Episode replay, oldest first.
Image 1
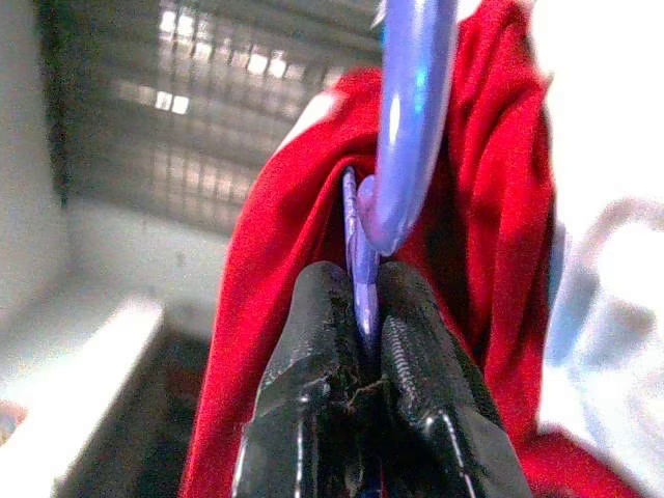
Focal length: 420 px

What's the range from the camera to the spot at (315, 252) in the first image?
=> 11.6 centimetres
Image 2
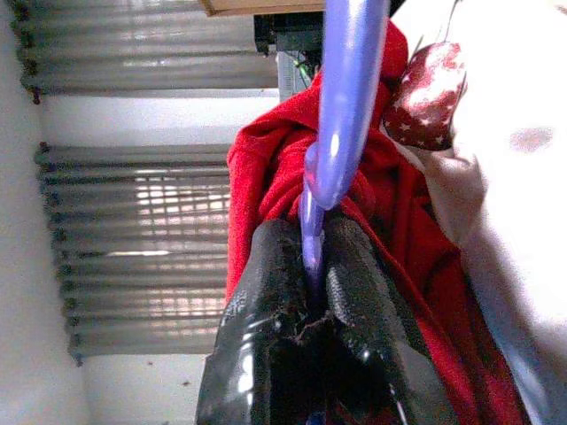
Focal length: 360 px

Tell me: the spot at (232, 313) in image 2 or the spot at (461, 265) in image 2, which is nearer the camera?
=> the spot at (232, 313) in image 2
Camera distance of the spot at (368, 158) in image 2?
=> 14.3 centimetres
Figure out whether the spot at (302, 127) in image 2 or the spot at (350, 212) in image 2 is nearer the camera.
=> the spot at (350, 212) in image 2
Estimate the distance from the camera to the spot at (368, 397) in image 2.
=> 5.5 centimetres
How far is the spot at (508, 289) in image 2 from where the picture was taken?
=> 9.5 centimetres
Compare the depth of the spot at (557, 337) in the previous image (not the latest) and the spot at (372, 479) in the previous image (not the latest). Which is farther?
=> the spot at (557, 337) in the previous image (not the latest)
